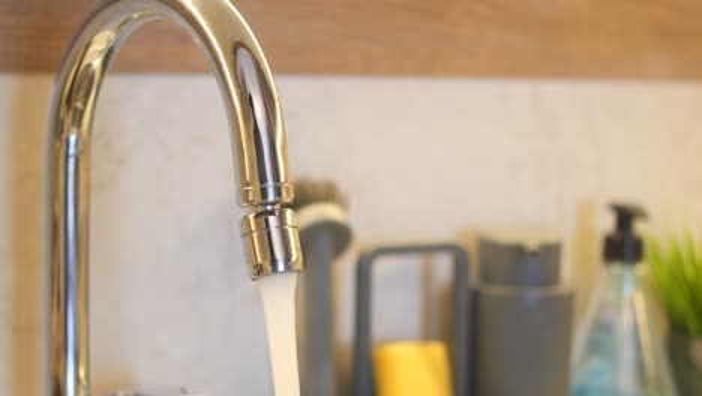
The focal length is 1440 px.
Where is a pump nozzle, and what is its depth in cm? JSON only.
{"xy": [624, 236], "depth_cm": 125.0}
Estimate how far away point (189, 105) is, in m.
1.126
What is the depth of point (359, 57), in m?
1.190
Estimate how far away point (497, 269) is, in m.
1.199
